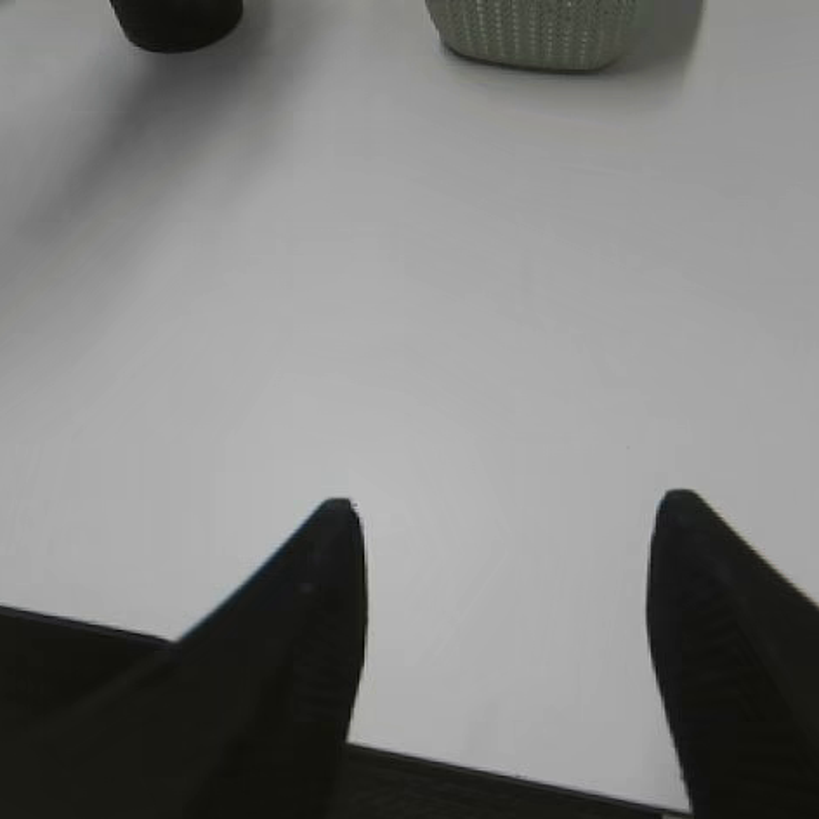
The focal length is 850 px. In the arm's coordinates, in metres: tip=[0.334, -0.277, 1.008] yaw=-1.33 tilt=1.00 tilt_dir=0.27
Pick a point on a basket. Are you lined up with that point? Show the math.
Basket: pixel (568, 35)
Where the gripper would land if lowered straight down: (532, 789)
Offset right in the image ≈ 0.033 m
Offset up in the image ≈ 0.385 m
Image right, in the arm's axes = (cos(yaw), sin(yaw)) = (cos(-1.33), sin(-1.33)) = (0.238, -0.971)
Image up, in the arm's axes = (-sin(yaw), cos(yaw)) = (0.971, 0.238)
Move = offset right × image right + offset up × image up = 0.033 × (0.238, -0.971) + 0.385 × (0.971, 0.238) = (0.382, 0.060) m
Goal = tip + move = (0.334, -0.277) + (0.382, 0.060) = (0.716, -0.217) m
Length of the move = √(0.382² + 0.060²) = 0.387 m
Lined up (within 0.02 m)? 0.387 ≥ 0.02, so no
